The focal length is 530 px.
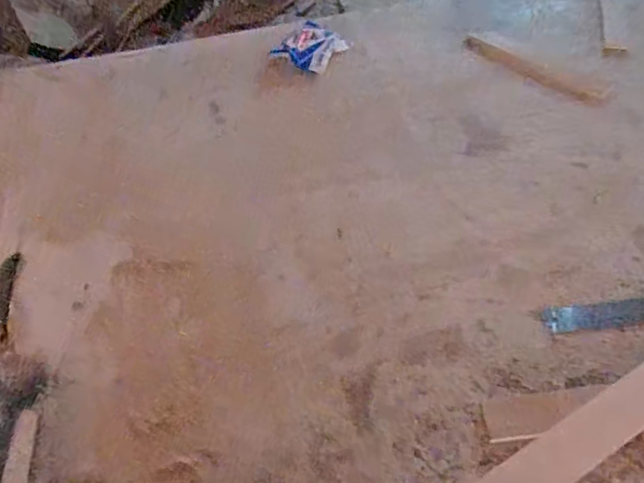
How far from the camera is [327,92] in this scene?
1113 mm

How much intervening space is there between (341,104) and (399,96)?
0.399 feet

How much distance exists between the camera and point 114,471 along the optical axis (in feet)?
2.158

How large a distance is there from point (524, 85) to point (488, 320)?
56.6 centimetres

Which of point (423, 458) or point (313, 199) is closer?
point (423, 458)

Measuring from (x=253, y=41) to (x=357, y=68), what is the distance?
9.61 inches

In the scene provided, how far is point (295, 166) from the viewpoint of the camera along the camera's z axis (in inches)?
39.20

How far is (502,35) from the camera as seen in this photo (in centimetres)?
119.3

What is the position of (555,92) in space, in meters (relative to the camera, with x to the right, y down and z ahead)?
(0.470, -0.300, 1.058)

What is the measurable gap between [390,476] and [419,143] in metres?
0.615

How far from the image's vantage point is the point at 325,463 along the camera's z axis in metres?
0.651

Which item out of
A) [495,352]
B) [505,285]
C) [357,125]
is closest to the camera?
[495,352]

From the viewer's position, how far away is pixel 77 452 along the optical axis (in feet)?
2.202

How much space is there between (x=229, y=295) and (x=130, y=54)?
2.151 ft

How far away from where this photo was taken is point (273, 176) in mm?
985

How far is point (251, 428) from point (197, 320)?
18.7 centimetres

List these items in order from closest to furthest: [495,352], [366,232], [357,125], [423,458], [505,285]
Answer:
[423,458], [495,352], [505,285], [366,232], [357,125]

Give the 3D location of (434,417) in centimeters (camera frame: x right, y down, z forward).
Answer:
(14.5, 22.6, 67.7)

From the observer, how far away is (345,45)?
1.175m

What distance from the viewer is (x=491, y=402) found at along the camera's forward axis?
68.1 centimetres

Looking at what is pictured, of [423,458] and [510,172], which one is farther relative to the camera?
[510,172]

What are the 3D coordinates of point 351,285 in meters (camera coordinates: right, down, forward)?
(0.046, 0.068, 0.817)

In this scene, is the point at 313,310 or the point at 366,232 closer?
the point at 313,310
